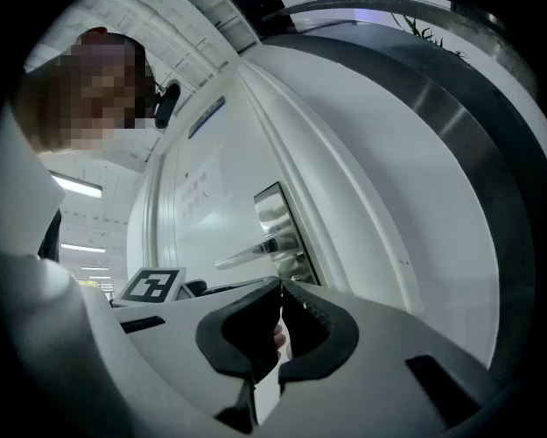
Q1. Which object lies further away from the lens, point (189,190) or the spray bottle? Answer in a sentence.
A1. This photo doesn't show any spray bottle.

Q2. Determine whether point (351,275) is located at a distance greater than 30 cm from the camera. True or false?
A2. false

Q3. how far is point (239,254) from the handle at (253,250) in real life
Round it. Answer in a sentence.
A3. distance from the handle at (253,250) to point (239,254) is roughly 3 cm

